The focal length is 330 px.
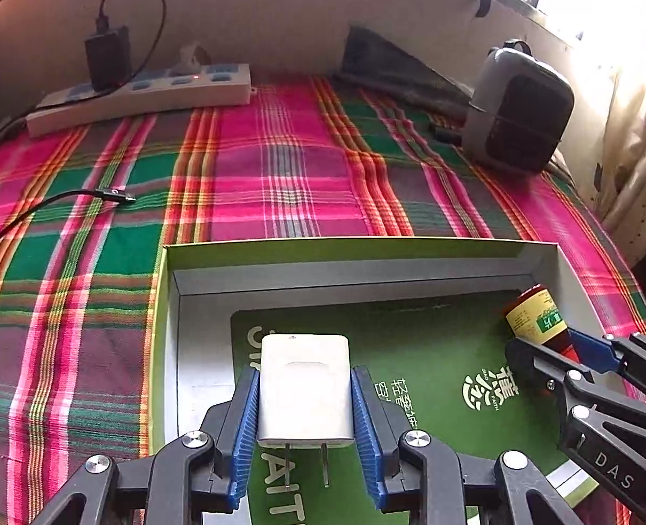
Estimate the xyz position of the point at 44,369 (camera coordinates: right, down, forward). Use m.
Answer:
(-0.135, 0.049, 0.111)

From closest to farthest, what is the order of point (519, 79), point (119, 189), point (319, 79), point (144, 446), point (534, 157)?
1. point (144, 446)
2. point (119, 189)
3. point (519, 79)
4. point (534, 157)
5. point (319, 79)

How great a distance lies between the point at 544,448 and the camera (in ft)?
0.423

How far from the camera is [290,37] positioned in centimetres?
34.4

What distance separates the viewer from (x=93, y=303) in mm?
138

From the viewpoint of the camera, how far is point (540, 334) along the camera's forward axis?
0.143 m

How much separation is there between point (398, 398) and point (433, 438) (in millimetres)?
64

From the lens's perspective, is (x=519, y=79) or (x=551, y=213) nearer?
(x=519, y=79)

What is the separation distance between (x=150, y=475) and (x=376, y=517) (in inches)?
3.69

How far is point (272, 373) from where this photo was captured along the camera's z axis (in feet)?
0.361

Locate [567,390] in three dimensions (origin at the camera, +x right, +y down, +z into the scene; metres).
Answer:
(0.108, 0.052, 0.106)

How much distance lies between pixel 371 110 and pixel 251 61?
168 mm

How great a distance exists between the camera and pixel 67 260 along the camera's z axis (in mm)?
151

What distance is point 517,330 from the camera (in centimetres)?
15.7

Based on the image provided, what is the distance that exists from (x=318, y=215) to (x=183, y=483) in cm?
17.3

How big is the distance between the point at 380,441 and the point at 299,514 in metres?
0.060

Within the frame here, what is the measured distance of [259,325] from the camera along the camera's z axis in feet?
0.486

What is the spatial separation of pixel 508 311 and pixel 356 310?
0.087 m

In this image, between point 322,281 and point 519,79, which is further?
point 519,79

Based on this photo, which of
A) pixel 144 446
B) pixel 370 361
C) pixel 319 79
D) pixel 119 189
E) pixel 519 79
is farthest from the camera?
pixel 319 79

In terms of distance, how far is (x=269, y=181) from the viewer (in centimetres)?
22.0

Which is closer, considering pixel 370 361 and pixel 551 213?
pixel 370 361

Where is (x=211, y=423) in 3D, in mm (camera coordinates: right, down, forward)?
(-31, 45, 80)
